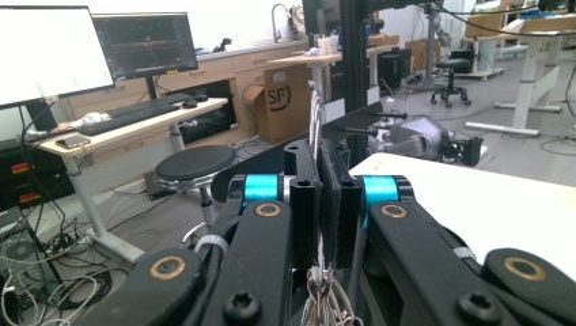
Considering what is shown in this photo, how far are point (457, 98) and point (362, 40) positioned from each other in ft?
8.516

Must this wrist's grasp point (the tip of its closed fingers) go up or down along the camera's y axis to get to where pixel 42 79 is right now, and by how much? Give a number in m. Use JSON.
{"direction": "up", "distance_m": 0.354}

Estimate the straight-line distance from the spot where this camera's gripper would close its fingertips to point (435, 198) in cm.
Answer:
44.4

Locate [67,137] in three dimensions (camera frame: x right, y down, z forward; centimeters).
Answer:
(-88.3, -10.0, 116.9)

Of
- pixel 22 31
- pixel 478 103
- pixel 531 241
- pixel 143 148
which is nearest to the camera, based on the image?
pixel 531 241

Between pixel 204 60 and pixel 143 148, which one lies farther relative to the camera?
pixel 204 60

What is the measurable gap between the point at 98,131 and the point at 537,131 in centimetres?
285.4

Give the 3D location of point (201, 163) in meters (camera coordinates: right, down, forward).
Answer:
(-0.317, 0.003, 1.081)

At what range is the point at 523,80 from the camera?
214.9 cm

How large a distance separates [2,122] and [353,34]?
8.113 ft

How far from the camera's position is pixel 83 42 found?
129.5 centimetres

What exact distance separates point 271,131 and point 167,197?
41.29 inches

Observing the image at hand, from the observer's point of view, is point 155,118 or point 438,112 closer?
point 155,118

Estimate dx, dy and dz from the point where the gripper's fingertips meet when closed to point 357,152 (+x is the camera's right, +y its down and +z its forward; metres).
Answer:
(0.333, -0.057, 1.340)

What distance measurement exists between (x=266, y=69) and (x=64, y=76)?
145.8 cm

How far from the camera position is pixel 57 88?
1.257 metres

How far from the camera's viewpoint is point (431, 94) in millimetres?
3521

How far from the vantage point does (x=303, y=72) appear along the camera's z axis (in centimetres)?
256.8

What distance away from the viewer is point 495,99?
3065mm

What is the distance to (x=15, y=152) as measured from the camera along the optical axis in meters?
1.973

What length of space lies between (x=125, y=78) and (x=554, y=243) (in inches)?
69.20

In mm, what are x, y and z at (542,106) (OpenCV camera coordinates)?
(2274, -503, 2613)

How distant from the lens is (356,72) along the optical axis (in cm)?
128.4

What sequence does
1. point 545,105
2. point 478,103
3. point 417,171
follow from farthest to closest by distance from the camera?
point 478,103 → point 545,105 → point 417,171

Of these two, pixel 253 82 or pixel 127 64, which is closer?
pixel 127 64

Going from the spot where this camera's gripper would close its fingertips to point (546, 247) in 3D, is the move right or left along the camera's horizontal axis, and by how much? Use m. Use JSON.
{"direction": "right", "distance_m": 0.310}

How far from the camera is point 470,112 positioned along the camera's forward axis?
9.223 feet
